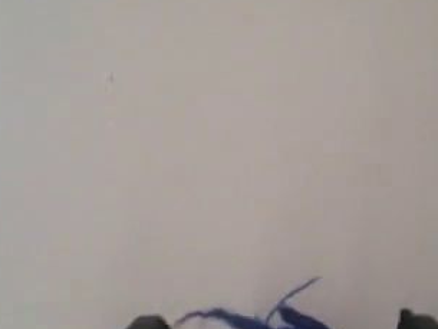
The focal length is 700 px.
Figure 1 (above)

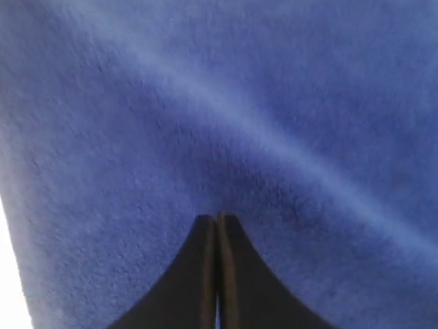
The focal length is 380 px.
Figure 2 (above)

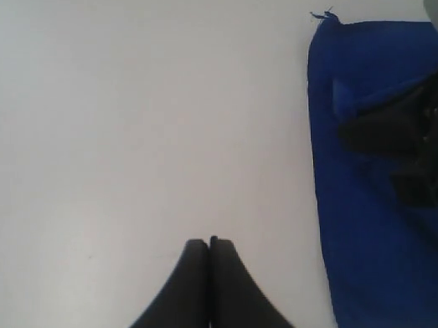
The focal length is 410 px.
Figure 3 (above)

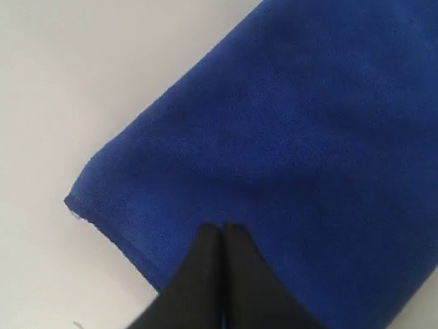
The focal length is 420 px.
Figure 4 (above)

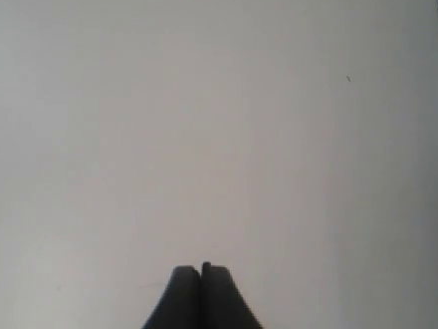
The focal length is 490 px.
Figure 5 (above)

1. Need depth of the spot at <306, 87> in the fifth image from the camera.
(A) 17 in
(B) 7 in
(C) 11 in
A
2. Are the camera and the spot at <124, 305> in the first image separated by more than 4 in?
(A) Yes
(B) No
A
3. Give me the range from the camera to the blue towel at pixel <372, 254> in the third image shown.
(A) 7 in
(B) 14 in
B
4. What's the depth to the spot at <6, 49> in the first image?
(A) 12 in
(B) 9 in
B
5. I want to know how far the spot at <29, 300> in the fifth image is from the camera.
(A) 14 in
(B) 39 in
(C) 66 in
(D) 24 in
A
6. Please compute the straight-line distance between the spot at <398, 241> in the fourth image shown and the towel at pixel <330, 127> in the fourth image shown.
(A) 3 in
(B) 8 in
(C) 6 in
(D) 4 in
A
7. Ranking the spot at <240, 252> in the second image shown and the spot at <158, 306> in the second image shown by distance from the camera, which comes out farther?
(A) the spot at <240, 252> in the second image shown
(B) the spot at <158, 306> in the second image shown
A
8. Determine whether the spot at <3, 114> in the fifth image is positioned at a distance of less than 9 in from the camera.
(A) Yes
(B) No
B
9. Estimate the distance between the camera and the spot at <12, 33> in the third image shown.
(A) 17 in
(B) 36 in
A
